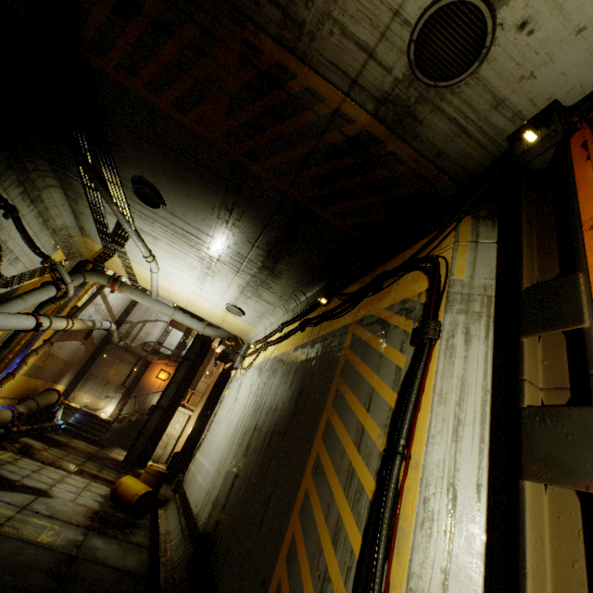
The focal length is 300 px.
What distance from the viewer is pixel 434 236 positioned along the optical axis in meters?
4.24

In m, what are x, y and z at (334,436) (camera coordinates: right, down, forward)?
(0.52, 1.90, 4.02)

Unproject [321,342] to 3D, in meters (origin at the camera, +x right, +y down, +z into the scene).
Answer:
(0.53, 0.95, 6.14)

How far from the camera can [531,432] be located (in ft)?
6.53

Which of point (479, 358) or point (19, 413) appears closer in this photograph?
point (479, 358)

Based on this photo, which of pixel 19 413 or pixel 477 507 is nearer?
pixel 477 507

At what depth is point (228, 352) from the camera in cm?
1720

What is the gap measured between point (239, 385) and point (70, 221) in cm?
829

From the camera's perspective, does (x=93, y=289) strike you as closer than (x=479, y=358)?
No

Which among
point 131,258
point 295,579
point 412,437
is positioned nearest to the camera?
point 412,437

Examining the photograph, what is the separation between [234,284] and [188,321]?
5.35 meters

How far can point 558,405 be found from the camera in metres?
2.10

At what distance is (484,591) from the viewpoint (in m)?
2.07

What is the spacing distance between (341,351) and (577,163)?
3.74 metres

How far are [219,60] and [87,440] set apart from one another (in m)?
20.6

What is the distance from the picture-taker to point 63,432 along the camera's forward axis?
1658cm

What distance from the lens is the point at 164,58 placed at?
445 cm

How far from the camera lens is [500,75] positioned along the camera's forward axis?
327 centimetres

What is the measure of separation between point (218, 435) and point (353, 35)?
10.7 m

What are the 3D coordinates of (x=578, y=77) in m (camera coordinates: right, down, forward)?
(2.92, -2.26, 3.06)

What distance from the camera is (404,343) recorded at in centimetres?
373

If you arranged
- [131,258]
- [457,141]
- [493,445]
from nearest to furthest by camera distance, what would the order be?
[493,445] → [457,141] → [131,258]

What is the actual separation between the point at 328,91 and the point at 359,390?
409 cm
